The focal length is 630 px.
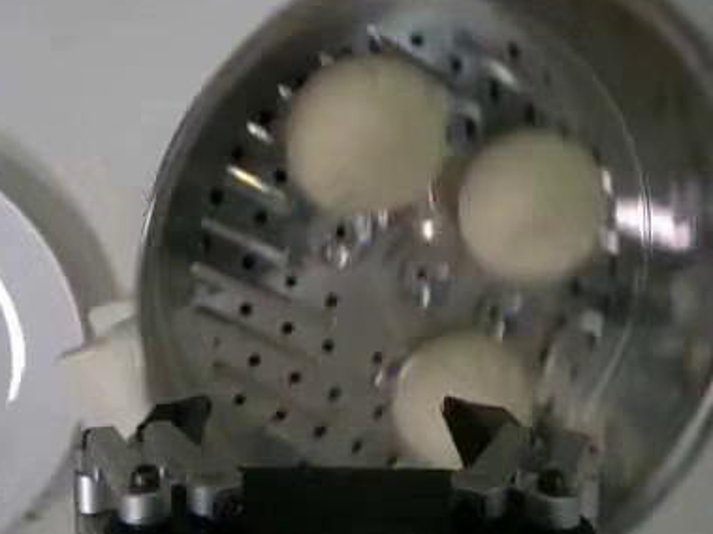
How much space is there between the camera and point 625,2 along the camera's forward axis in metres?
0.277

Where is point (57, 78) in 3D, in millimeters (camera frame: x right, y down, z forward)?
(-202, -128, 403)

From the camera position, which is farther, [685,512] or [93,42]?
[685,512]

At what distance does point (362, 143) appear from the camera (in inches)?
11.17

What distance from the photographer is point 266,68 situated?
11.48 inches

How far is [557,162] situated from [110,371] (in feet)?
0.789

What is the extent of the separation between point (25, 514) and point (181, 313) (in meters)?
0.273

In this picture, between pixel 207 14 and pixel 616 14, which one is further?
pixel 207 14

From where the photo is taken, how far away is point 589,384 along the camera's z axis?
37.4 cm

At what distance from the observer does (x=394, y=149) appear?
11.43 inches

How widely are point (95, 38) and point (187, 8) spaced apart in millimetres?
66

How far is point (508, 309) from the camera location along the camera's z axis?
14.13 inches

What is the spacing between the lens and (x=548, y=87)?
340 mm

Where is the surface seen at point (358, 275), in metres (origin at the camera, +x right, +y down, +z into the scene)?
(0.000, 0.005, 0.333)

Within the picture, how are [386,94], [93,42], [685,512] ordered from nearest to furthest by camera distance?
[386,94] < [93,42] < [685,512]

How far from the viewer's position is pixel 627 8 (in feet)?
0.920

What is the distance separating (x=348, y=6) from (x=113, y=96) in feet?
0.719

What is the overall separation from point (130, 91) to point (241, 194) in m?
0.172

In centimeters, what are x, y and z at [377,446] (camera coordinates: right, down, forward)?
(1.1, 10.2, 35.7)

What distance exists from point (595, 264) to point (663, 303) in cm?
4.2

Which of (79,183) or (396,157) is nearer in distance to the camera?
(396,157)

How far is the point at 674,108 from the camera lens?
1.065 ft

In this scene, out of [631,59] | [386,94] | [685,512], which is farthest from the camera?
[685,512]
